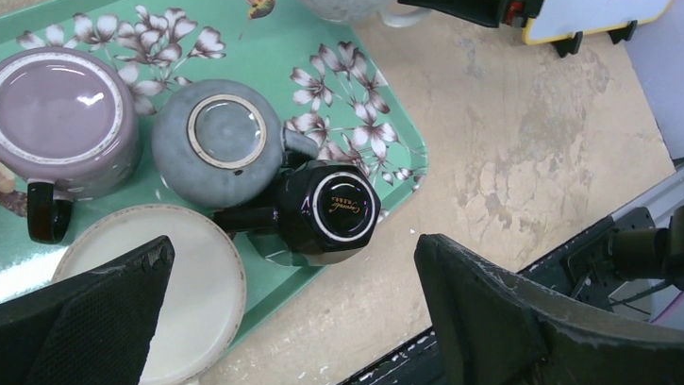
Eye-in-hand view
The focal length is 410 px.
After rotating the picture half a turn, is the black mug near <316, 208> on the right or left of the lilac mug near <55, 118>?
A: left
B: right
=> A
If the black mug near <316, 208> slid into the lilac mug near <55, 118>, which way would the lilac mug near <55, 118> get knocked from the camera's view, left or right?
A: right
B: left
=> B
